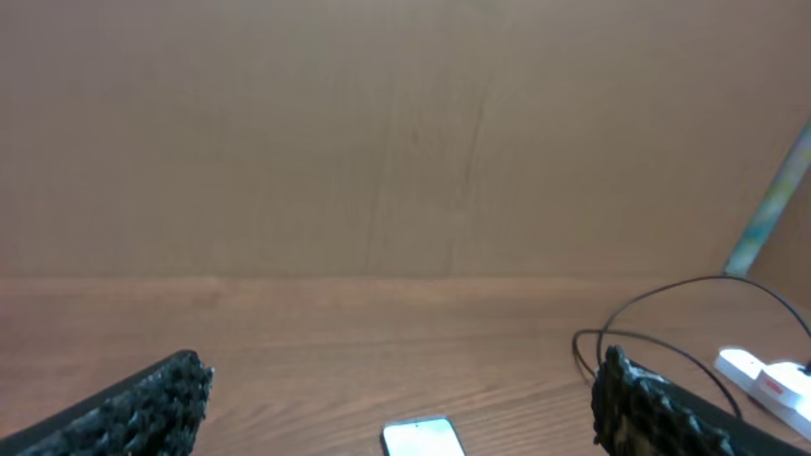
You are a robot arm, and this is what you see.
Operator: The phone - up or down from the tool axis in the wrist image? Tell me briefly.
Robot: Down, in the image.
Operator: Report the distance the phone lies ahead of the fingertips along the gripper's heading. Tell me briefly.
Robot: 20.4 centimeters along the approach axis.
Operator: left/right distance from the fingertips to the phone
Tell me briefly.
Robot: That's 0.8 centimeters right.
